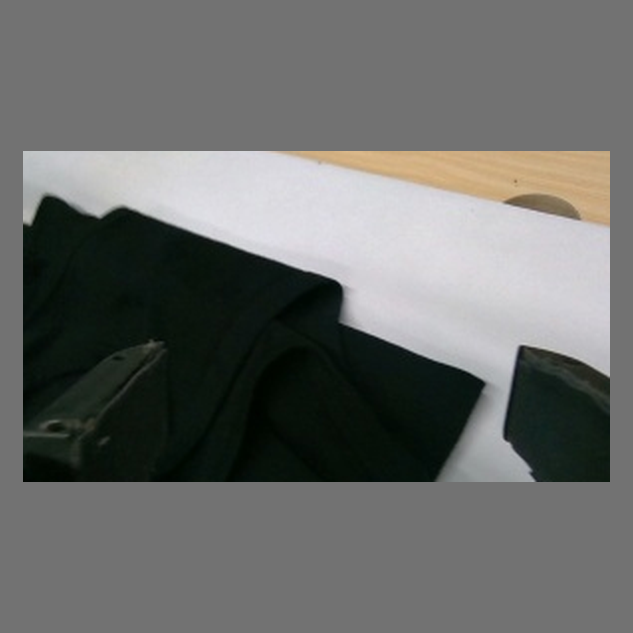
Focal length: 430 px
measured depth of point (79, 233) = 323 millimetres
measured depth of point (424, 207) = 273 millimetres
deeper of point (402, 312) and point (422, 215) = point (422, 215)
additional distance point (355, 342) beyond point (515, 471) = 42 millimetres
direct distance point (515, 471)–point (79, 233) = 327 millimetres
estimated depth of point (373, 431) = 191 millimetres
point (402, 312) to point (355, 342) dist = 33 millimetres
